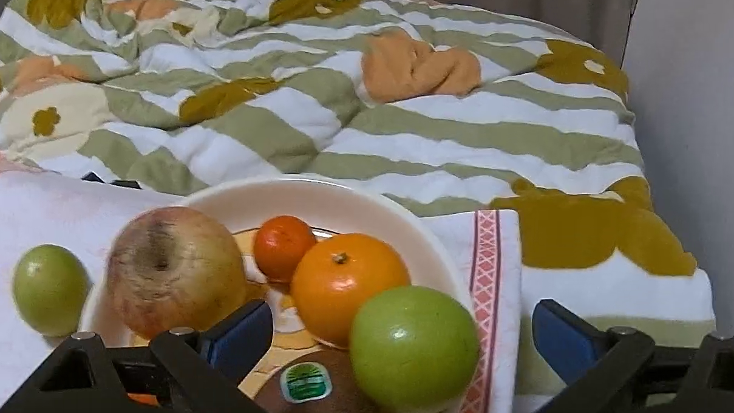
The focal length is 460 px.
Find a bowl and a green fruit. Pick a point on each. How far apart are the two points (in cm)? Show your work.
Bowl: pixel (330, 206), depth ≈ 27.1 cm
Green fruit: pixel (414, 349), depth ≈ 15.4 cm
Gap in the image plane ≈ 6.7 cm
Depth gap = 27.1 − 15.4 = 11.7 cm
Straight-line distance = √(gap in the image plane² + depth gap²) = √(6.7² + 11.7²) = 13.5 cm
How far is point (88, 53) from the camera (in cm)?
84.2
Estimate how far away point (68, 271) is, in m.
0.204
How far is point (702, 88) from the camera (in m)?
0.691
